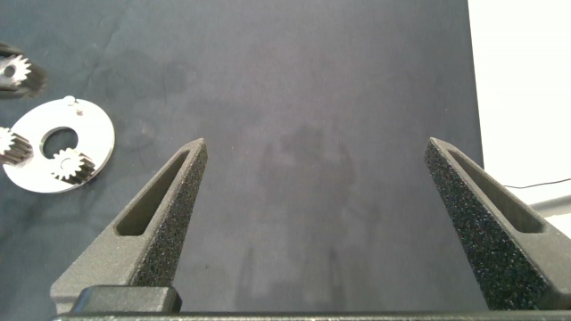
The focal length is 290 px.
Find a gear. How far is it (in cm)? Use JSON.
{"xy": [74, 166], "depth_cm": 35.3}
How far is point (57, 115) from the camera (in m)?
0.404
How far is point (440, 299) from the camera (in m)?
0.355
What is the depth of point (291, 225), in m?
0.377
